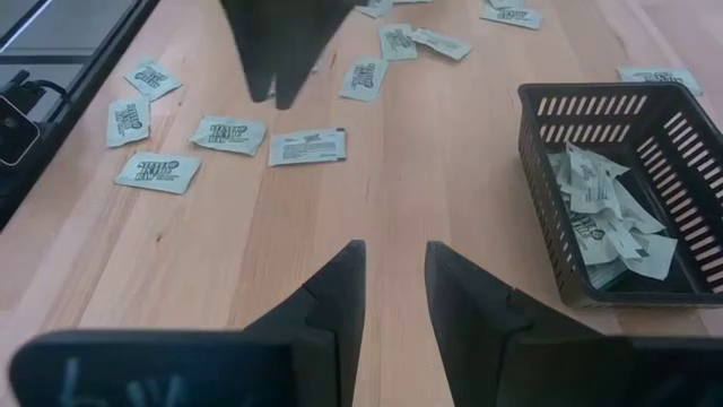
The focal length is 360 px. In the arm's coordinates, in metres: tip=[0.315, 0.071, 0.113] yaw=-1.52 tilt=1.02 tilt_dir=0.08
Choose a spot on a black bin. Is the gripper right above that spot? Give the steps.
Black bin: at (540, 175)
Going straight down, the gripper lands at: (391, 370)
Error right in the picture ≈ 0.102 m
Error up in the picture ≈ 0.107 m
Picture right, in the arm's axes = (cos(yaw), sin(yaw)) = (cos(-1.52), sin(-1.52)) = (0.051, -0.999)
Picture up, in the arm's axes = (-sin(yaw), cos(yaw)) = (0.999, 0.051)
Move = error right · picture right + error up · picture up = 0.102 · (0.051, -0.999) + 0.107 · (0.999, 0.051) = (0.112, -0.096) m
Goal = tip + move = (0.315, 0.071) + (0.112, -0.096) = (0.427, -0.025) m
Length of the move = √(0.112² + (-0.096)²) = 0.148 m
Lined up (within 0.02 m)? 0.148 ≥ 0.02, so no
